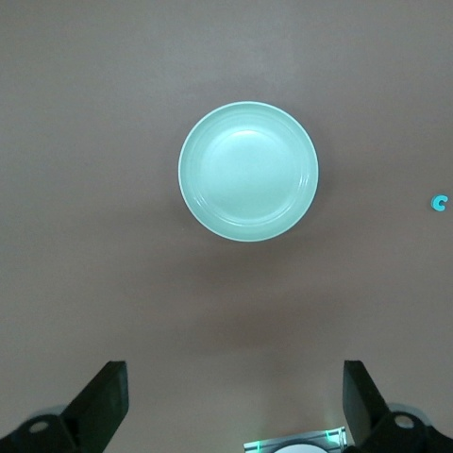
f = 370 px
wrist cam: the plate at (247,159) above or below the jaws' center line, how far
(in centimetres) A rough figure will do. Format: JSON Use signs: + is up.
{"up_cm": 13}
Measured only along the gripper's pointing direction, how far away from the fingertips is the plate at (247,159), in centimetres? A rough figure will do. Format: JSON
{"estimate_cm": 38}
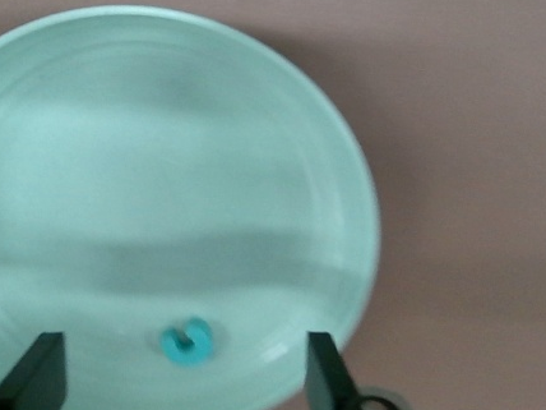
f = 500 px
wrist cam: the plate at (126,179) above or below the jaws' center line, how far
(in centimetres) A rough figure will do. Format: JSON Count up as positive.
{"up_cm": 5}
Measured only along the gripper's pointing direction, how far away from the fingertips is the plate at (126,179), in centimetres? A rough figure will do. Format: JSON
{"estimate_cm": 6}
